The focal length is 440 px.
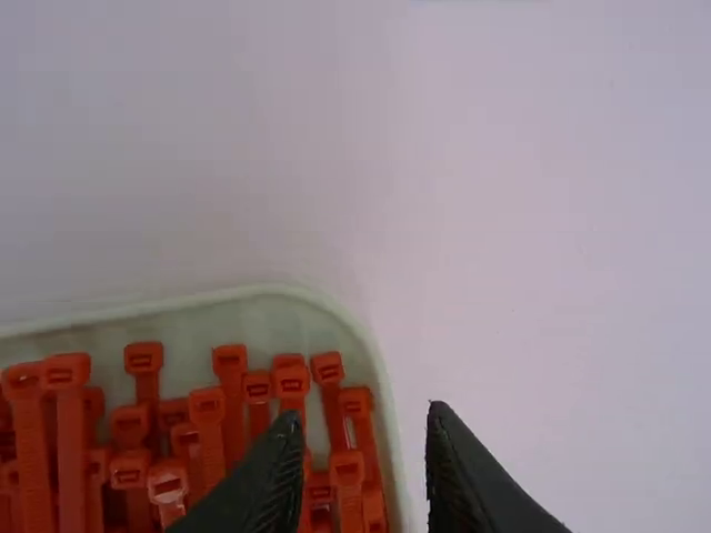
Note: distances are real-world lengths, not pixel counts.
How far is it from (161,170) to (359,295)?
0.237ft

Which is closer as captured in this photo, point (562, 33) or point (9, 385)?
point (9, 385)

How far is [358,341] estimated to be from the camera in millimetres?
134

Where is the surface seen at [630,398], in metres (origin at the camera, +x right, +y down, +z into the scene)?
(0.099, 0.048, 0.161)

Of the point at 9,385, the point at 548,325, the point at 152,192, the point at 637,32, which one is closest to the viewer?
the point at 9,385

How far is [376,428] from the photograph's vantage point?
0.132m

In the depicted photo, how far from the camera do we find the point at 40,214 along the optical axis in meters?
0.123

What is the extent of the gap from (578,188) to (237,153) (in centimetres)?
12.4

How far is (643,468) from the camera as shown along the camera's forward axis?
16.0cm

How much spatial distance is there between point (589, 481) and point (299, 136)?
158 mm

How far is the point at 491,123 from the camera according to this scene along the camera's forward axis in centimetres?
15.8

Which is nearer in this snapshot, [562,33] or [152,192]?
[152,192]

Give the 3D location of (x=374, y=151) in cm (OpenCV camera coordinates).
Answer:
(0.3, -4.1, 14.7)

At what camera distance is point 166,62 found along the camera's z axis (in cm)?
13.5

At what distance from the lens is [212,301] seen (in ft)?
0.409

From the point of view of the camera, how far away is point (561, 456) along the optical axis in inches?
6.01

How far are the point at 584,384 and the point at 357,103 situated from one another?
0.423 feet
